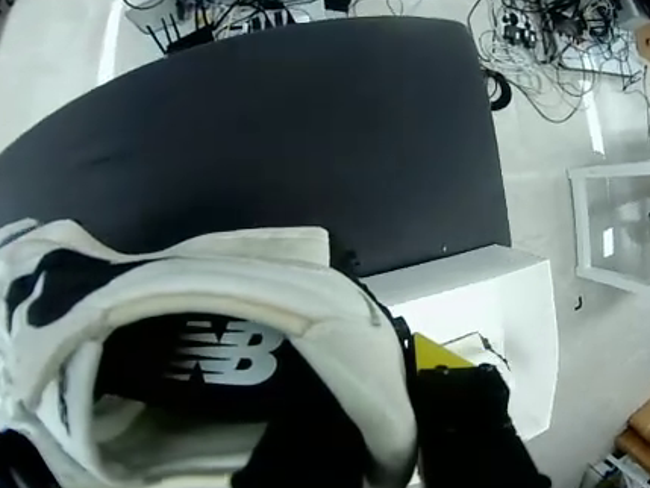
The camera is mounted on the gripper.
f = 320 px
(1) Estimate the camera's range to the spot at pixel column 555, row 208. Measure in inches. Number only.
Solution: 47.8
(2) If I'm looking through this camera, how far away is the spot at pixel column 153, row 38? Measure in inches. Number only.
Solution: 37.5
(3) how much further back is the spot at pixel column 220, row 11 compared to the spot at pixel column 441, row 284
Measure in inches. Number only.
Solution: 24.0
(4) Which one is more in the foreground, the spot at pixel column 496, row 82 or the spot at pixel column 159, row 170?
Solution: spot at pixel column 159, row 170
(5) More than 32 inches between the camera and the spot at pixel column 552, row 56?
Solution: Yes.
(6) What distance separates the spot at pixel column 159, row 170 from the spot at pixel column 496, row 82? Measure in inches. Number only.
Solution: 53.1
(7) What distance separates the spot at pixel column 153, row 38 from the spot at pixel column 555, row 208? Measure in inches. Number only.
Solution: 76.3
